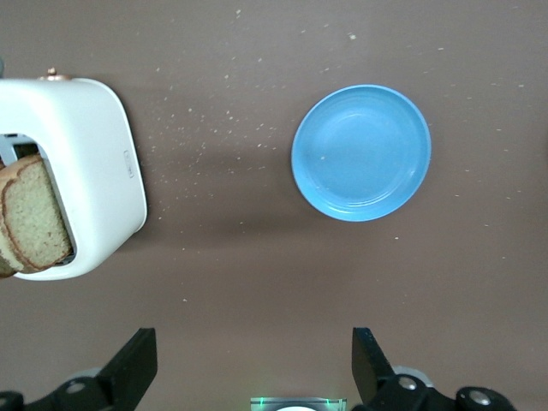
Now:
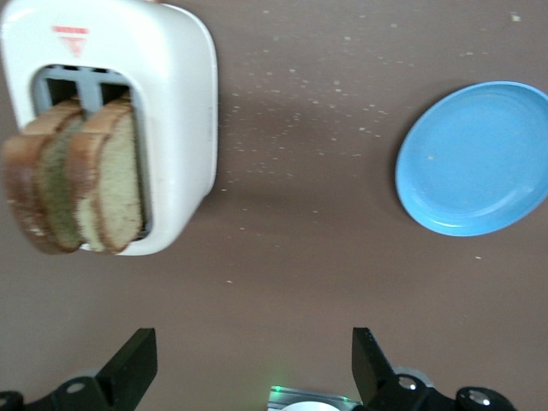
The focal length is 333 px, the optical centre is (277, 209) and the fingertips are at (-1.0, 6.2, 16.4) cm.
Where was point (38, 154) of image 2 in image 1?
out of view
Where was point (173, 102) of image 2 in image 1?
[72, 149]
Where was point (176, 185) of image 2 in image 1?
[91, 212]
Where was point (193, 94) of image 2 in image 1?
[99, 142]
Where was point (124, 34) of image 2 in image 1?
[21, 106]
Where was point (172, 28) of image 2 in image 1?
[63, 95]
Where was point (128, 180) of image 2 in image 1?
[44, 213]
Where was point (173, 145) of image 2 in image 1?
[78, 181]
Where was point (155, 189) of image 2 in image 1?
[70, 218]
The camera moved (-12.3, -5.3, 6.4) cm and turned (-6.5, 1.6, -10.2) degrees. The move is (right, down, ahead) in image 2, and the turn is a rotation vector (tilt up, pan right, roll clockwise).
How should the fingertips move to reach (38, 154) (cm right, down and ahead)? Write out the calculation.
Match in image 1: out of view, so can't triangulate
Depth: about 21.5 cm
Right of the camera: about -15.6 cm
Down from the camera: about -3.6 cm
Offset = (right, down, depth) - fingertips = (-15.6, -3.6, 21.5) - (-1.0, 6.2, 16.4) = (-14.6, -9.8, 5.1) cm
If I closed now, would that point be between the fingertips? no
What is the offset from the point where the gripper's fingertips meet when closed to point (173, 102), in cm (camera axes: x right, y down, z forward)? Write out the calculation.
Match in image 1: (72, 149)
Lens distortion: small
Without the rotation = (72, 149) rotated by (6.5, -1.6, 10.2) degrees = (70, 69)
Parallax in x = 70 - 173 = -103 px
Pixels from centre = 70 - 277 = -207 px
Depth = (focal length * move right - pixels from centre * move ahead) / parallax = (333 * (-12.3) - (-207) * 6.4) / (-103) = (-4095.9 - (-1324.8)) / (-103) = -2771.1 / (-103) = 26.9 cm
Right of the camera = (x - centre x) * depth / focal length = (173 - 277) * 26.9 / 333 = -8.4 cm
Down from the camera = (y - centre y) * depth / focal length = (102 - 209) * 26.9 / 333 = -8.6 cm
Offset = (right, down, depth) - fingertips = (-8.4, -8.6, 26.9) - (-1.0, 6.2, 16.4) = (-7.4, -14.8, 10.5) cm
If I closed now, would that point be between the fingertips? no
